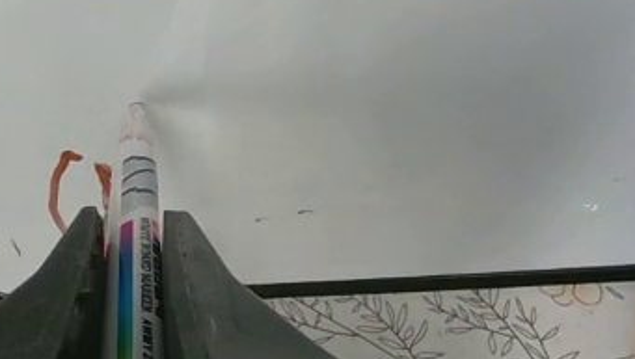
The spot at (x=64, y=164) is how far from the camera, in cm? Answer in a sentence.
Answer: The spot at (x=64, y=164) sits about 22.9 cm away.
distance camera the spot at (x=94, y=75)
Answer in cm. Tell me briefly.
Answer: Around 21.1 cm.
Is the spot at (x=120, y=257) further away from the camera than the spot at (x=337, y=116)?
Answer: No.
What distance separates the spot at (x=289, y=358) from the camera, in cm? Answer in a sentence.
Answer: That's 8.4 cm.
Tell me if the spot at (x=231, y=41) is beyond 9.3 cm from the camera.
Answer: Yes.
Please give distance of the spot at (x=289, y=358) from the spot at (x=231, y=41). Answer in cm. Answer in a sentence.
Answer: It comes to 13.3 cm.
